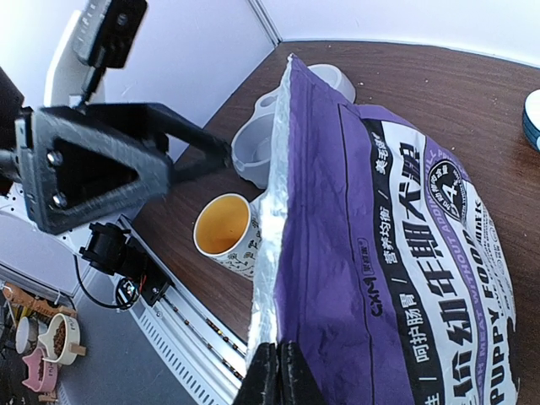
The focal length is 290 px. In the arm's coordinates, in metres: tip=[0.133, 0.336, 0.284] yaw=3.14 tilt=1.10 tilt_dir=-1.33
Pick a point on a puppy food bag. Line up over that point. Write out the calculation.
Puppy food bag: pixel (405, 254)
Going straight down, the gripper lands at: (377, 364)
Gap right in the image ≈ 0.051 m
Gap up in the image ≈ 0.051 m
Image right, in the arm's axes = (cos(yaw), sin(yaw)) = (cos(3.14), sin(3.14)) = (-1.000, 0.002)
Image up, in the arm's axes = (-sin(yaw), cos(yaw)) = (-0.002, -1.000)
Move = gap right × image right + gap up × image up = 0.051 × (-1.000, 0.002) + 0.051 × (-0.002, -1.000) = (-0.051, -0.051) m
New position = tip + move = (0.133, 0.336) + (-0.051, -0.051) = (0.082, 0.285) m
Distance to move = √((-0.051)² + (-0.051)²) = 0.072 m
Lined up before moving (within 0.02 m)? 0.072 ≥ 0.02, so no
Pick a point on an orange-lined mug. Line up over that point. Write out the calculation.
Orange-lined mug: pixel (221, 230)
Going straight down, the gripper lands at: (377, 364)
Gap right in the image ≈ -0.176 m
Gap up in the image ≈ 0.194 m
Image right, in the arm's axes = (cos(yaw), sin(yaw)) = (cos(3.14), sin(3.14)) = (-1.000, 0.002)
Image up, in the arm's axes = (-sin(yaw), cos(yaw)) = (-0.002, -1.000)
Move = gap right × image right + gap up × image up = -0.176 × (-1.000, 0.002) + 0.194 × (-0.002, -1.000) = (0.176, -0.194) m
New position = tip + move = (0.133, 0.336) + (0.176, -0.194) = (0.309, 0.142) m
Distance to move = √(0.176² + (-0.194)²) = 0.262 m
Lined up before moving (within 0.02 m)? 0.262 ≥ 0.02, so no
